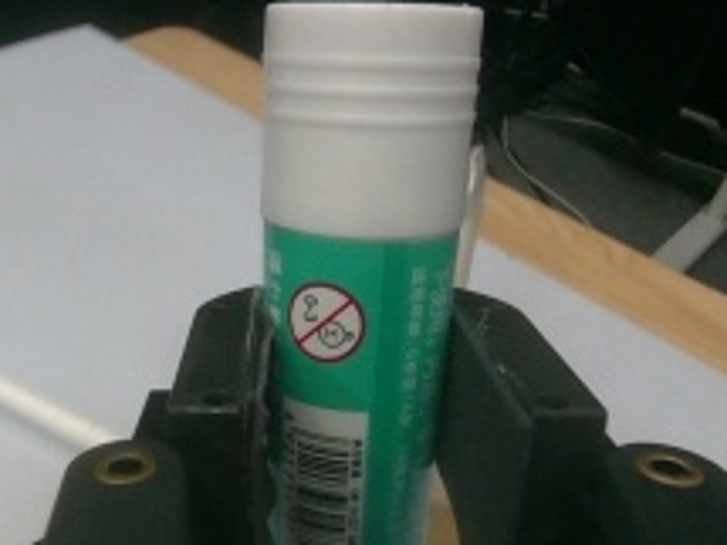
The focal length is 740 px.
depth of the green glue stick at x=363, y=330 It's roughly 88mm from the lens.
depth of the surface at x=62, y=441 It's roughly 280mm from the lens.
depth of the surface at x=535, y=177 It's roughly 1758mm from the lens.
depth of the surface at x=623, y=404 It's roughly 355mm from the lens.
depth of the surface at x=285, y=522 It's roughly 101mm from the lens.
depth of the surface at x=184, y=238 It's roughly 397mm from the lens.
